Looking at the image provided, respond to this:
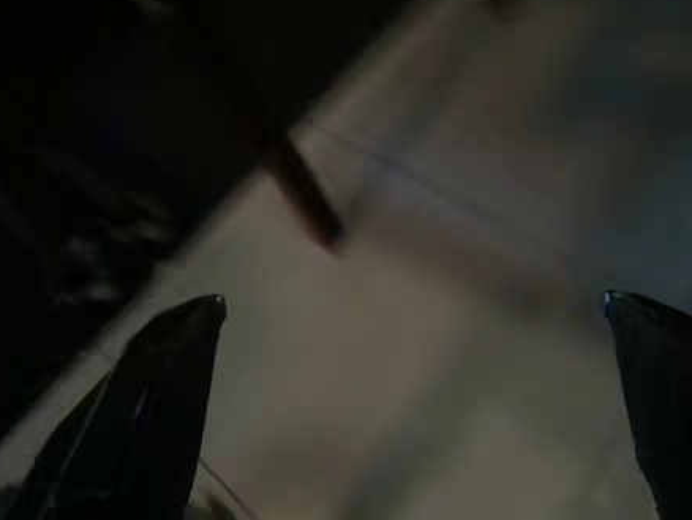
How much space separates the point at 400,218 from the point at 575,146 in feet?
0.870

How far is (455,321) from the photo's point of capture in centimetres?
82.6

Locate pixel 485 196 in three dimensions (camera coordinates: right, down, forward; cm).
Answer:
(19.5, -8.8, 87.8)

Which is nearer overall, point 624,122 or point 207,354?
point 207,354

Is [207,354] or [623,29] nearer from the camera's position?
[207,354]

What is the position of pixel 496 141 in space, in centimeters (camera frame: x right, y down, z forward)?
(21.9, -17.3, 91.3)

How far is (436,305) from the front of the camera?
838 millimetres

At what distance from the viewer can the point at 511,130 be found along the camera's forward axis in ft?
3.000

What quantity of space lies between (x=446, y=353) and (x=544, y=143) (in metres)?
0.331

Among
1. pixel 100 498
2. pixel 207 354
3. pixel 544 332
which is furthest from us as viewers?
pixel 544 332

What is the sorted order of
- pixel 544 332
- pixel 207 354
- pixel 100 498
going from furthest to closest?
pixel 544 332
pixel 207 354
pixel 100 498

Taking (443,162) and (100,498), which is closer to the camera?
(100,498)

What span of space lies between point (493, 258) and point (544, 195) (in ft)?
0.375

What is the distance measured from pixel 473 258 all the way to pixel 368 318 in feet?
0.526

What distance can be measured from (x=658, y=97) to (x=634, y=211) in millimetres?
184

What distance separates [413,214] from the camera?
0.899 meters

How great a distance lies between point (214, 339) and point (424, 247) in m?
0.775

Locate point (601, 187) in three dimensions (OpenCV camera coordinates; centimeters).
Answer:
(34.3, -9.8, 84.2)

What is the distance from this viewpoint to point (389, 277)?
0.870m

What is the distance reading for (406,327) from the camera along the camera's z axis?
2.747 feet

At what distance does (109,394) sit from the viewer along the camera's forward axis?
0.272 ft

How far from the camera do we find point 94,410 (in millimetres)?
81

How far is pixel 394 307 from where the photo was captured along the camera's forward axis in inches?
33.50
